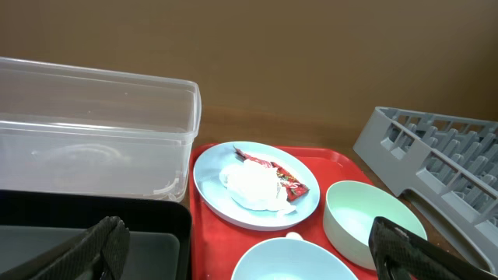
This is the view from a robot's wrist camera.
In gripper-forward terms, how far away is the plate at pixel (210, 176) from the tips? Something like 23.9 cm.
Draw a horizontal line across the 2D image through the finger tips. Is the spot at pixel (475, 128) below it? No.
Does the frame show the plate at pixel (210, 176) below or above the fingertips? The plate at pixel (210, 176) appears above the fingertips in the frame.
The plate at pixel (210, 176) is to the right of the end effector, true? No.
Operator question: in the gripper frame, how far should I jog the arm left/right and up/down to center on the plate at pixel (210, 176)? It's 5.7 cm left and 13.7 cm down.
